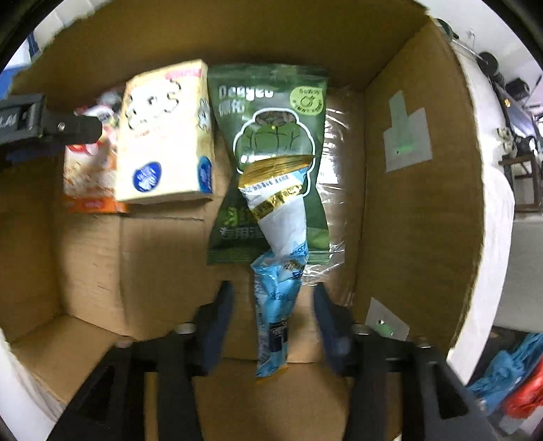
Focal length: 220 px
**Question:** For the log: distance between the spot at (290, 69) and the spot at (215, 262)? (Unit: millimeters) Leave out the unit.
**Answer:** 149

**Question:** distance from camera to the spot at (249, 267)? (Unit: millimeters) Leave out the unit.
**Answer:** 159

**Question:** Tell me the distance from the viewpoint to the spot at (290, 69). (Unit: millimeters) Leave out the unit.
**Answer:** 122

